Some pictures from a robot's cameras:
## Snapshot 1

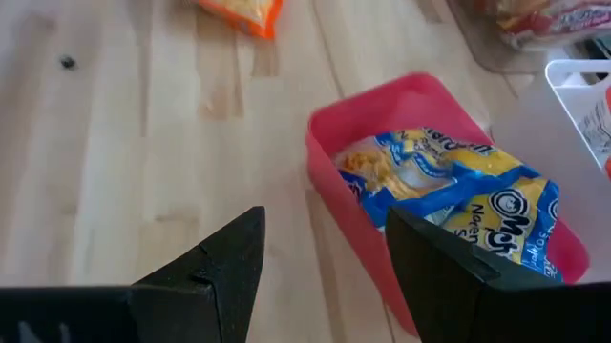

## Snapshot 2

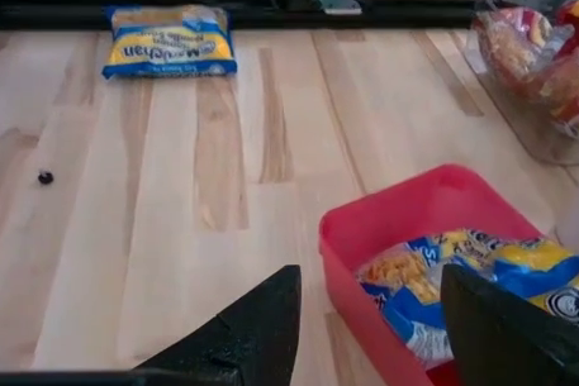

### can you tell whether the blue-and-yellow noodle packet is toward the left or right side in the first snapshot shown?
right

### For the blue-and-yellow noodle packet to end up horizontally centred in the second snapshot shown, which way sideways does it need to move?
right

